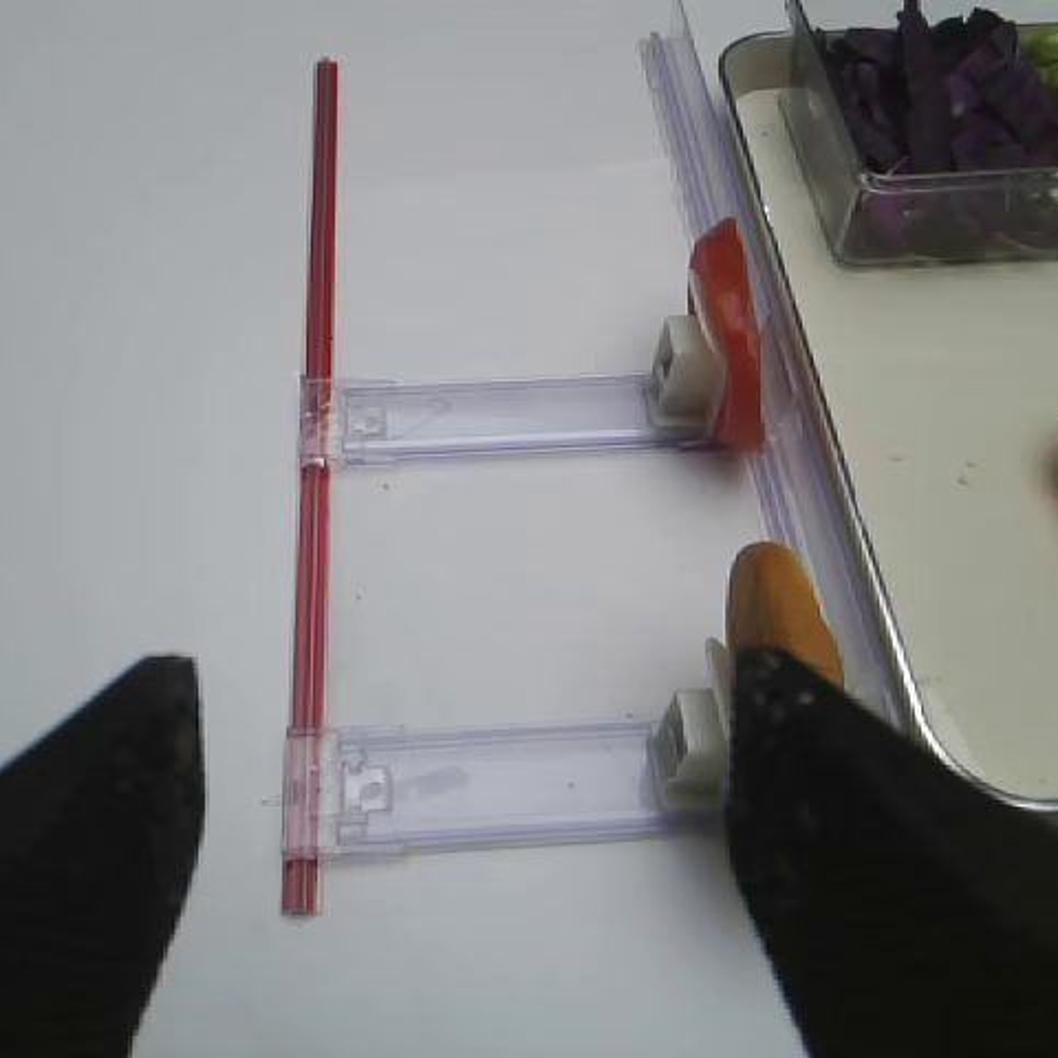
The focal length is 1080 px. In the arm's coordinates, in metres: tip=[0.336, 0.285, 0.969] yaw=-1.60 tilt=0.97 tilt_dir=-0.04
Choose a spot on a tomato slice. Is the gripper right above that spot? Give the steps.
Tomato slice: at (724, 303)
Going straight down, the gripper lands at: (448, 1019)
Error right in the image ≈ 0.093 m
Error up in the image ≈ 0.208 m
Image right, in the arm's axes = (cos(yaw), sin(yaw)) = (cos(-1.60), sin(-1.60)) = (-0.029, -1.000)
Image up, in the arm's axes = (-sin(yaw), cos(yaw)) = (1.000, -0.029)
Move = error right × image right + error up × image up = 0.093 × (-0.029, -1.000) + 0.208 × (1.000, -0.029) = (0.205, -0.099) m
Goal = tip + move = (0.336, 0.285) + (0.205, -0.099) = (0.541, 0.186) m
Length of the move = √(0.205² + (-0.099)²) = 0.228 m
Lined up (within 0.02 m)? 0.228 ≥ 0.02, so no
